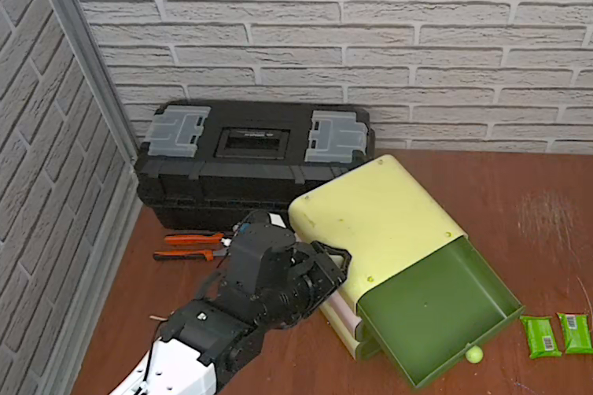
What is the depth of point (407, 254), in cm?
80.3
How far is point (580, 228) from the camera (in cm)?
111.6
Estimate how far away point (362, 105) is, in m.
1.17
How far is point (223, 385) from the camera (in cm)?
56.8
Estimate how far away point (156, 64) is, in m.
1.10
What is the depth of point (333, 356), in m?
0.94
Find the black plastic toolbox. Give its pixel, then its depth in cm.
(199, 165), 97.2 cm
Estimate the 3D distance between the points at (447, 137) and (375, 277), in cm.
54.9
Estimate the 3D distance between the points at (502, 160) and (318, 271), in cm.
67.2
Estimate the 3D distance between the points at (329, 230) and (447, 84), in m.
0.47
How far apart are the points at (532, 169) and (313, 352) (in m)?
0.61
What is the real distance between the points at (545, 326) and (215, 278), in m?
0.59
